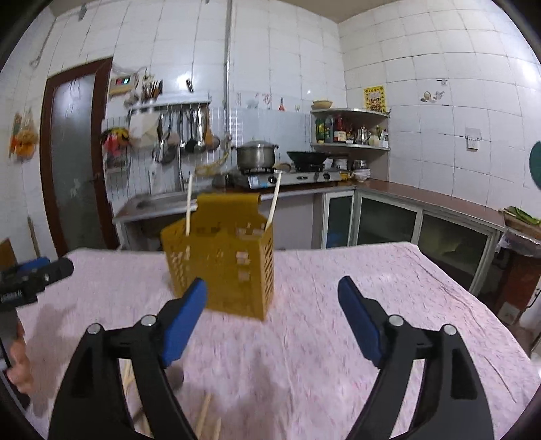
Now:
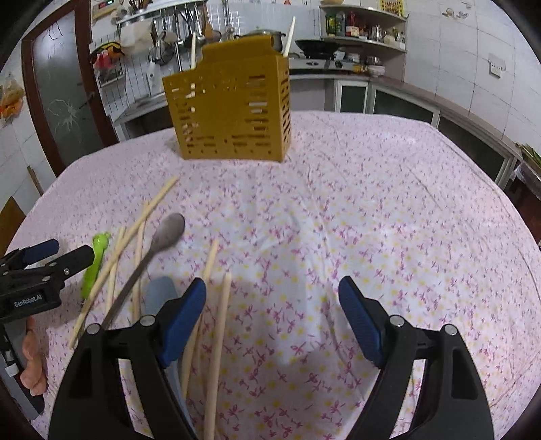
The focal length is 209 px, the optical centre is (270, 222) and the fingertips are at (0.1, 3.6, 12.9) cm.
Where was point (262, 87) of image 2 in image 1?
[247, 262]
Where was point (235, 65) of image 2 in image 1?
[223, 241]
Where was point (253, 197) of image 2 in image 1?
[238, 361]
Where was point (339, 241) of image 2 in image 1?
[303, 400]
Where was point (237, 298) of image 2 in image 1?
[225, 436]
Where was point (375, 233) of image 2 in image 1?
[334, 390]
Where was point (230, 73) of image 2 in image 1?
[220, 244]
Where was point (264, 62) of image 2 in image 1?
[249, 242]
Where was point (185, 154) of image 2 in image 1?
[180, 295]
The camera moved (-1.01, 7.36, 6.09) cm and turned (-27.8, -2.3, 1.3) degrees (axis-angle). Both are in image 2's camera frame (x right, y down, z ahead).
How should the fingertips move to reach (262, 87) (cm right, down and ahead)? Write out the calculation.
Match in image 1: (247, 262)
Lens distortion: too large to triangulate
Estimated depth: about 19.0 cm
Right of the camera: about -0.9 cm
Down from the camera: about -14.4 cm
Offset = (right, down, depth) - fingertips = (-0.9, -14.4, 19.0) - (0.1, 3.6, 12.9) = (-1.0, -18.0, 6.1) cm
Is that point where the fingertips would close? no
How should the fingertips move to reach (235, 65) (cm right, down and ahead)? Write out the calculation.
Match in image 1: (223, 241)
Lens distortion: too large to triangulate
Estimated depth: about 17.5 cm
Right of the camera: about -3.8 cm
Down from the camera: about -16.8 cm
Offset = (right, down, depth) - fingertips = (-3.8, -16.8, 17.5) - (0.1, 3.6, 12.9) = (-3.9, -20.4, 4.6) cm
Is that point where the fingertips would close? no
